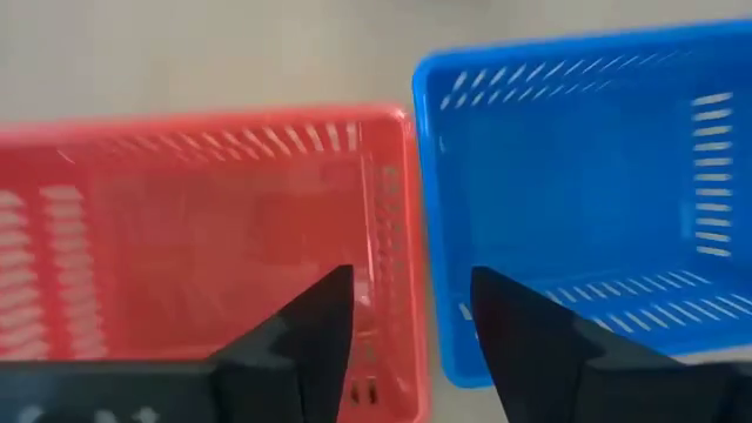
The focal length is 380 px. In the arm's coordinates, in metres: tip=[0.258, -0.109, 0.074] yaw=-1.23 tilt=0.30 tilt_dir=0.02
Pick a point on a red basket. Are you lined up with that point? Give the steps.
Red basket: pixel (200, 235)
Spot straight below the gripper: (388, 247)
Error right in the picture ≈ -0.087 m
Error up in the picture ≈ 0.006 m
Picture right, in the arm's axes = (cos(yaw), sin(yaw)) = (cos(-1.23), sin(-1.23)) = (0.334, -0.942)
Picture up, in the arm's axes = (-sin(yaw), cos(yaw)) = (0.942, 0.334)
Move = error right × picture right + error up × picture up = -0.087 × (0.334, -0.942) + 0.006 × (0.942, 0.334) = (-0.023, 0.084) m
New position = tip + move = (0.258, -0.109) + (-0.023, 0.084) = (0.235, -0.025) m
Length of the move = √((-0.023)² + 0.084²) = 0.087 m
Lined up (within 0.02 m)? 0.087 ≥ 0.02, so no
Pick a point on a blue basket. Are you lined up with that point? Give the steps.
Blue basket: pixel (588, 188)
Spot straight below the gripper: (388, 247)
Error right in the picture ≈ 0.099 m
Error up in the picture ≈ 0.026 m
Picture right, in the arm's axes = (cos(yaw), sin(yaw)) = (cos(-1.23), sin(-1.23)) = (0.334, -0.942)
Picture up, in the arm's axes = (-sin(yaw), cos(yaw)) = (0.942, 0.334)
Move = error right × picture right + error up × picture up = 0.099 × (0.334, -0.942) + 0.026 × (0.942, 0.334) = (0.058, -0.085) m
New position = tip + move = (0.258, -0.109) + (0.058, -0.085) = (0.316, -0.194) m
Length of the move = √(0.058² + (-0.085)²) = 0.103 m
Lined up (within 0.02 m)? 0.103 ≥ 0.02, so no
